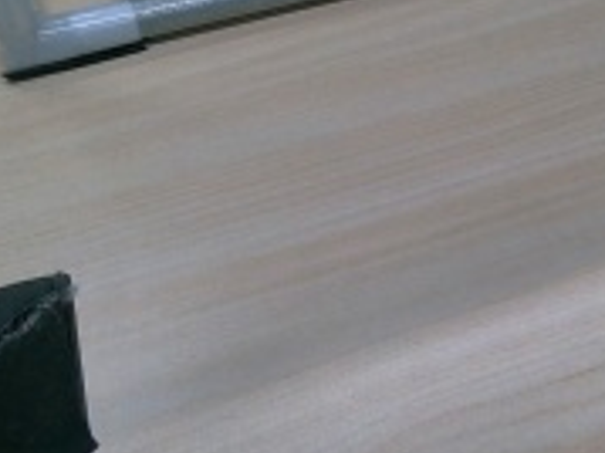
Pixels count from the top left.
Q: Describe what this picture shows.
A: It shows a pale wood-grain surface with part of a shiny grey frame-like object at the top left and a dark, rough-edged object at the lower left.
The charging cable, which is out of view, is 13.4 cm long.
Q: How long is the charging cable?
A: The charging cable is 13.4 cm long.
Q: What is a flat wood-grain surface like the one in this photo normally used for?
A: It is normally used for resting things on.
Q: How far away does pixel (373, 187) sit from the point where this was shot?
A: That's 17.6 centimetres.
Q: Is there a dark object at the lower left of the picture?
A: Yes, there is.
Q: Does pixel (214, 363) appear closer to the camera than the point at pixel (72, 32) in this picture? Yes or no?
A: yes
